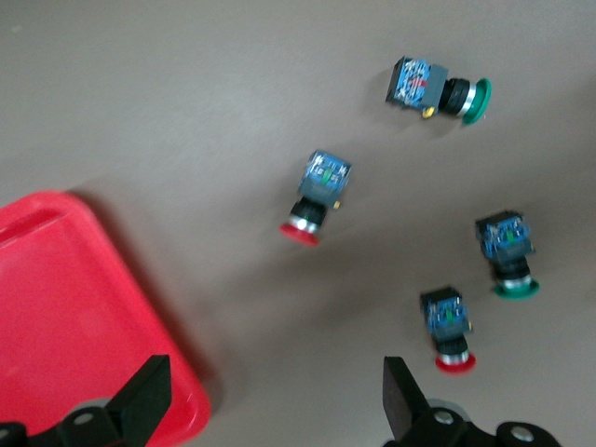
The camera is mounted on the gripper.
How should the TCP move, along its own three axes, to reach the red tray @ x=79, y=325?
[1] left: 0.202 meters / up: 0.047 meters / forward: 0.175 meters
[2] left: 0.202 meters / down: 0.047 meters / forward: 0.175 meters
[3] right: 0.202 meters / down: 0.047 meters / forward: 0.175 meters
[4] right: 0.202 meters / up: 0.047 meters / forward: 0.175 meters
[2] left: 0.202 meters / down: 0.047 meters / forward: 0.175 meters

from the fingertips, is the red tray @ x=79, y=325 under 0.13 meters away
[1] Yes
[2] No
[2] No

